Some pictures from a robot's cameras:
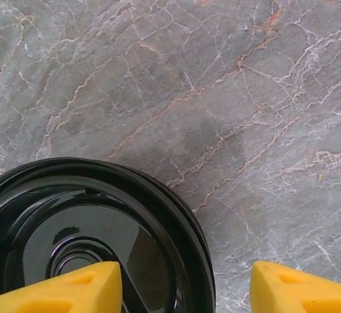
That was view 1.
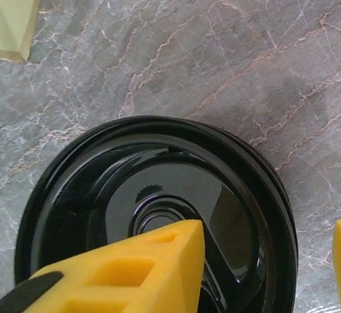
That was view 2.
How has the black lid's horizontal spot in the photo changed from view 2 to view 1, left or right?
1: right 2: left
2: left
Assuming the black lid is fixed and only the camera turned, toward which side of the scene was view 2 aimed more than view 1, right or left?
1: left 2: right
1: left
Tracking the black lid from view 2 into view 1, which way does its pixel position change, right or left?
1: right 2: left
2: left
